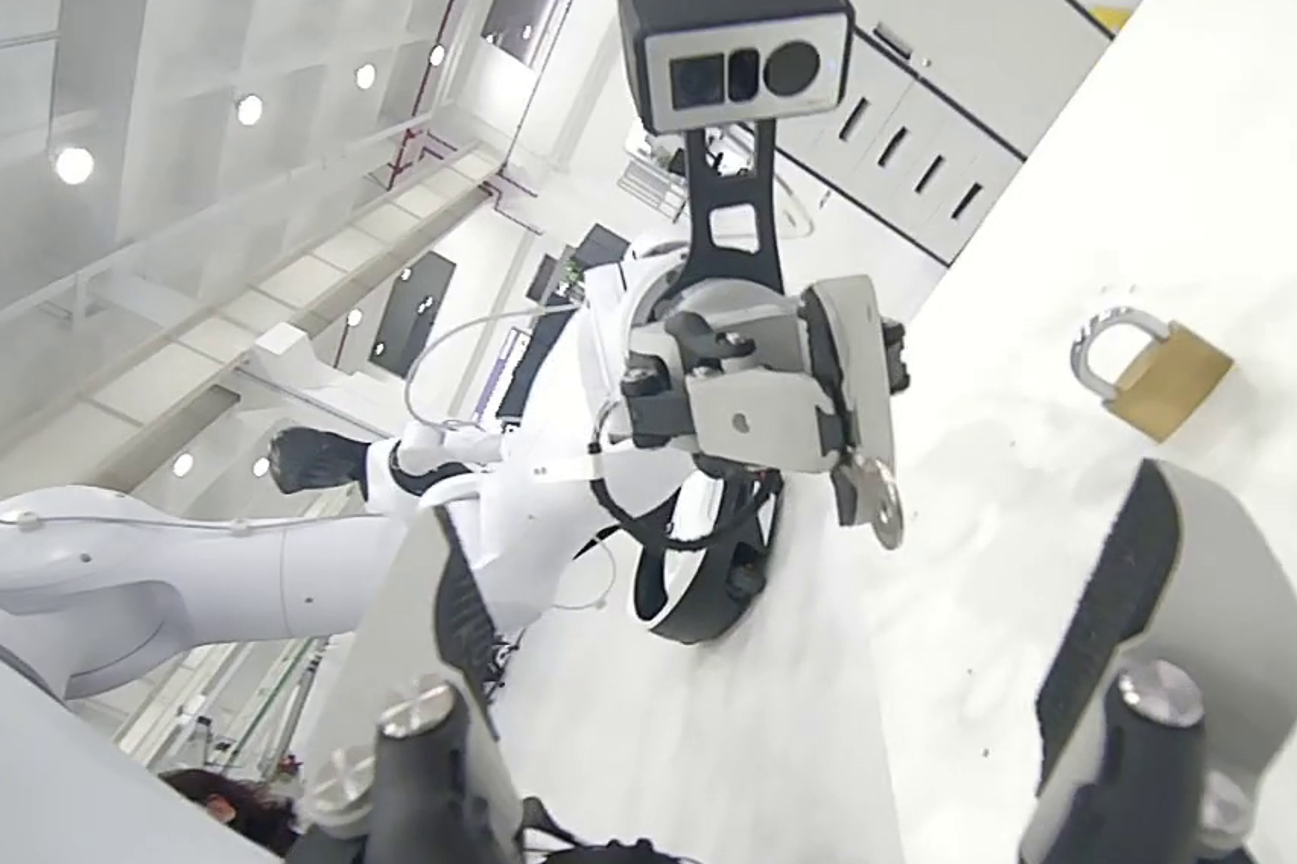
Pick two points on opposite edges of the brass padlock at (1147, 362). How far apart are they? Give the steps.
Physical size ≈ 4.3 cm
Edge pixels: (1113, 415), (1174, 322)
Size in the image = √((1174 − 1113)² + (415 − 322)²) = 111 px
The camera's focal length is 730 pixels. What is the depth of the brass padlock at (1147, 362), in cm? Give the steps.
Depth = focal length × physical size / size in the image = 730 × 4.3 / 111 = 28.3 cm
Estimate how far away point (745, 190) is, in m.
0.256
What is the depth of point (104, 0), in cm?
299.4
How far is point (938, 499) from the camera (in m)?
0.451
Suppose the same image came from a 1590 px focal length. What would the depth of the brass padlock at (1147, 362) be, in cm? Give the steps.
Depth = focal length × physical size / size in the image = 1590 × 4.3 / 111 = 61.6 cm
